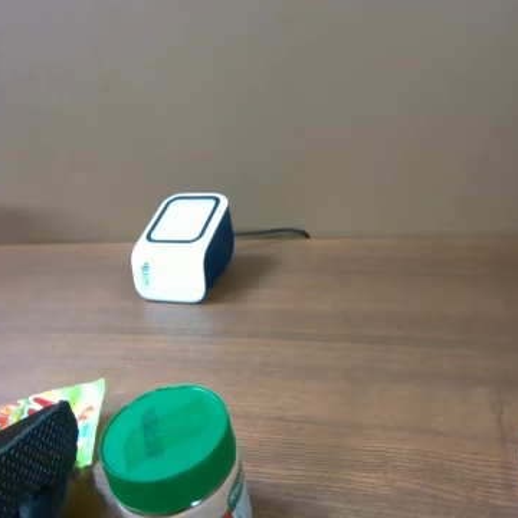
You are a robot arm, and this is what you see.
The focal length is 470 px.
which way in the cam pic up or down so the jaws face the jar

down

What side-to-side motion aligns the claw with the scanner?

left 5.0 in

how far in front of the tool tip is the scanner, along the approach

approximately 15.4 in

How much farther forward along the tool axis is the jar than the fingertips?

approximately 3.5 in

